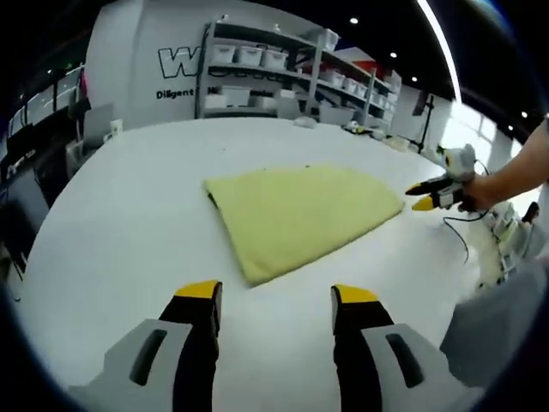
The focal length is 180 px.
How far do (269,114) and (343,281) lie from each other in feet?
8.267

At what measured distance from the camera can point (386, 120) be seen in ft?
12.799

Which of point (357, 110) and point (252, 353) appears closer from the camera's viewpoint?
point (252, 353)

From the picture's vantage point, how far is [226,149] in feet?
1.554

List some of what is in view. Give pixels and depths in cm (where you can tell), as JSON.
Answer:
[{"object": "white table", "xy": [111, 214]}, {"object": "yellow garment", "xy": [296, 214], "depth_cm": 27.0}]

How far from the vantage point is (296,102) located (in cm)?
218.3

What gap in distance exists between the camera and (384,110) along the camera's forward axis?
345.5 centimetres

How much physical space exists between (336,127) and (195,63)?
6.893ft

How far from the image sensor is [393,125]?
426.5 centimetres

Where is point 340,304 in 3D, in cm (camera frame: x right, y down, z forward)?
(3.3, 5.3, 8.3)

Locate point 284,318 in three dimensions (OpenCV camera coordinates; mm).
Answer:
(6, 102, 141)

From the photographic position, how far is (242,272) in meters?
0.178

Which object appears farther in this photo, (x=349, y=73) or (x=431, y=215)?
(x=349, y=73)

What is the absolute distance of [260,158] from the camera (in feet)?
1.466

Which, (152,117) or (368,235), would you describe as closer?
(368,235)

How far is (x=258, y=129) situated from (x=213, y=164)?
1.459 feet

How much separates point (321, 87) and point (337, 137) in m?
2.793

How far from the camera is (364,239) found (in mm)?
247
